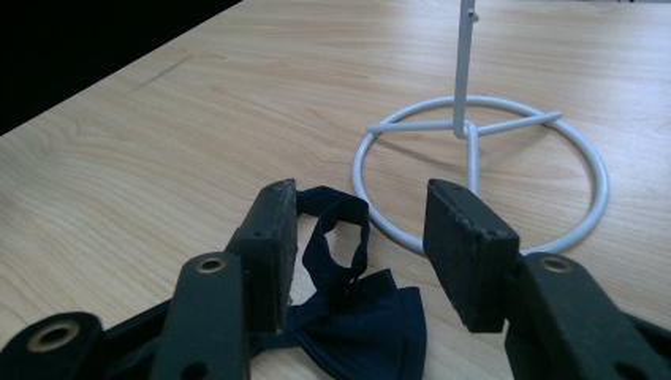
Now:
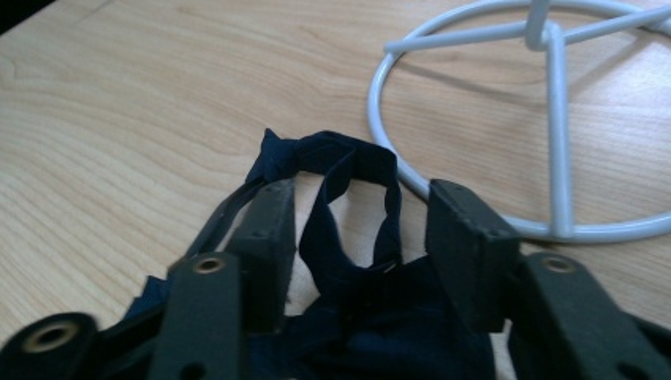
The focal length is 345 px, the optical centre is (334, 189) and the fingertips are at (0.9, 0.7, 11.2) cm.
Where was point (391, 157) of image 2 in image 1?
[365, 205]
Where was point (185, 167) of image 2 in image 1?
[217, 208]
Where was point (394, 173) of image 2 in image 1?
[367, 216]
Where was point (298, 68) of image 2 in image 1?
[303, 139]
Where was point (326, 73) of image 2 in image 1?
[324, 144]
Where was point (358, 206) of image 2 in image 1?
[342, 240]
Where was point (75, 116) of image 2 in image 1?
[128, 167]
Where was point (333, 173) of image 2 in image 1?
[325, 214]
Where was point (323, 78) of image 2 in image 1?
[321, 147]
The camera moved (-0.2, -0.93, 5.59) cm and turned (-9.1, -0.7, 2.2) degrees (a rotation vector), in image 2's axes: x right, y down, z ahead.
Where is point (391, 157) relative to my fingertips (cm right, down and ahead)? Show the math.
Same point in image 1: (365, 205)
Lens distortion: small
With the camera's turn undone = (365, 205) rotated by (9.1, 0.7, -2.2) degrees = (369, 149)
Disparity in x = 369 - 391 = -22 px
Pixels from centre = 369 - 334 = 35 px
Depth = (focal length * move right - pixels from centre * move ahead) / disparity = (345 * (-0.2) - 35 * 5.59) / (-22) = (-69 - 195.65) / (-22) = -264.65 / (-22) = 12.0 cm
Right of the camera = (x - centre x) * depth / focal length = (391 - 334) * 12.0 / 345 = 2.0 cm
Down from the camera = (y - centre y) * depth / focal length = (157 - 189) * 12.0 / 345 = -1.1 cm
Offset = (right, down, depth) - fingertips = (2.0, -1.1, 12.0) - (0.9, 0.7, 11.2) = (1.1, -1.8, 0.8) cm
Between the fingers? maybe
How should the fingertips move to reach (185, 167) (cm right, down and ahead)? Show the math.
Same point in image 1: (217, 208)
Lens distortion: small
With the camera's turn undone = (217, 208) rotated by (9.1, 0.7, -2.2) degrees = (221, 158)
Disparity in x = 221 - 185 = 36 px
Pixels from centre = 221 - 334 = -113 px
Depth = (focal length * move right - pixels from centre * move ahead) / disparity = (345 * (-0.2) - (-113) * 5.59) / 36 = (-69 - (-631.67)) / 36 = 562.67 / 36 = 15.6 cm
Right of the camera = (x - centre x) * depth / focal length = (185 - 334) * 15.6 / 345 = -6.7 cm
Down from the camera = (y - centre y) * depth / focal length = (167 - 189) * 15.6 / 345 = -1.0 cm
Offset = (right, down, depth) - fingertips = (-6.7, -1.0, 15.6) - (0.9, 0.7, 11.2) = (-7.6, -1.7, 4.4) cm
Between the fingers? no
